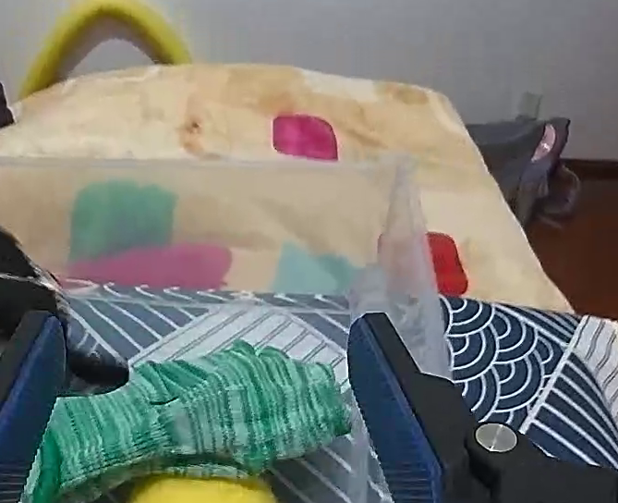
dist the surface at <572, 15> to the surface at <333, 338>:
166 cm
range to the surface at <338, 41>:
149 cm
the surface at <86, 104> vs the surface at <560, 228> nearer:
the surface at <86, 104>
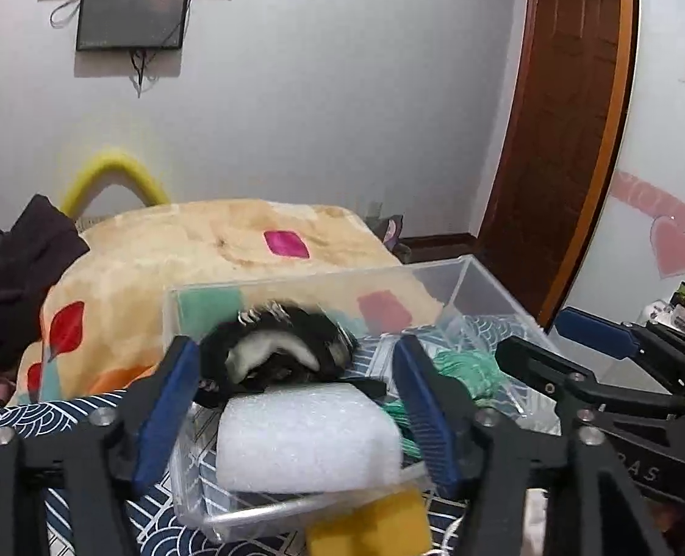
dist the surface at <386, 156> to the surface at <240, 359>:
176 cm
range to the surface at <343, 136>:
163 cm
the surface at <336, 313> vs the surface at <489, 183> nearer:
the surface at <336, 313>
